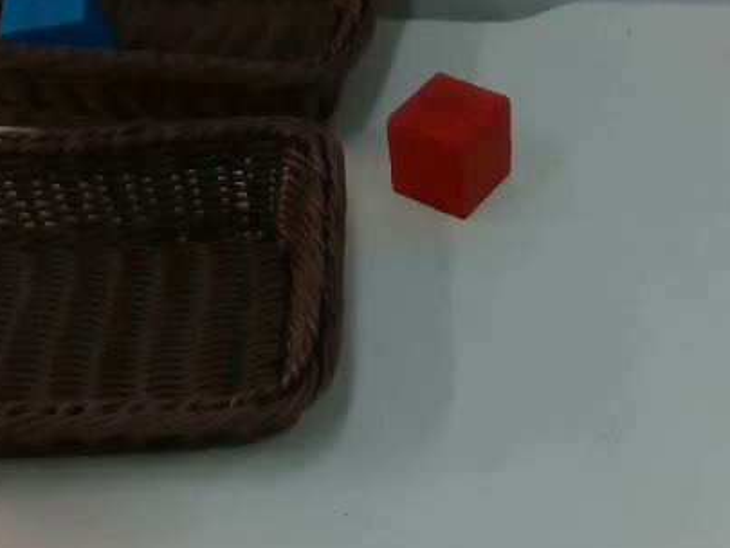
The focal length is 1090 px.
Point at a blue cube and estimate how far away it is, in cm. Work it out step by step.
Location: (45, 11)
Edge pixels: (2, 9), (103, 9)
Size in pixels = 103 − 2 = 101 px
True size ≈ 5.5 cm
Distance = focal length × true size ÷ size in pixels = 1090 × 5.5 ÷ 101 = 59.4 cm
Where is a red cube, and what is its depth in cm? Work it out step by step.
Location: (451, 134)
Edge pixels: (387, 123), (510, 166)
Size in pixels = √((510 − 387)² + (166 − 123)²) = 130 px
True size ≈ 7.3 cm
Distance = focal length × true size ÷ size in pixels = 1090 × 7.3 ÷ 130 = 61.2 cm
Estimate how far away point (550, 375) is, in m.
0.517
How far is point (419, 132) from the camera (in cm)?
56.8
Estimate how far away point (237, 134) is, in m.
0.545
